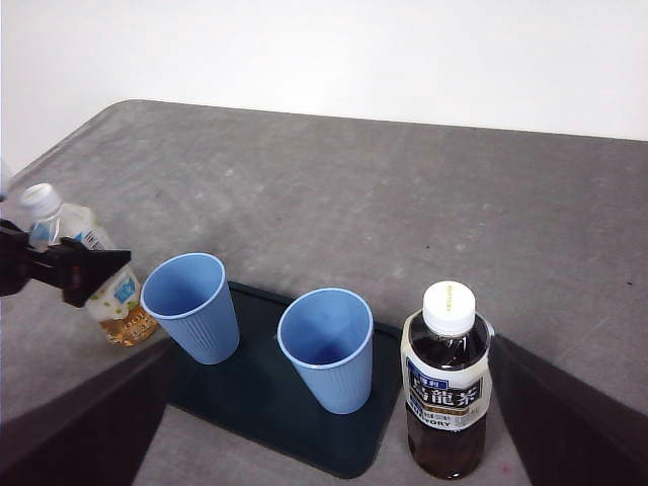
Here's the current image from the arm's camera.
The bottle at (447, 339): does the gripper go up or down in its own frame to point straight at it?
In the gripper's own frame, the vertical direction toward the bottle at (447, 339) is down.
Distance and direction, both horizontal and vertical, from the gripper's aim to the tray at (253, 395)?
Just 0.081 metres to the left and 0.246 metres down.
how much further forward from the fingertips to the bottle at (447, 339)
It's 0.137 metres.
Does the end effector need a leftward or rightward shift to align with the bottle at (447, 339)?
Right!
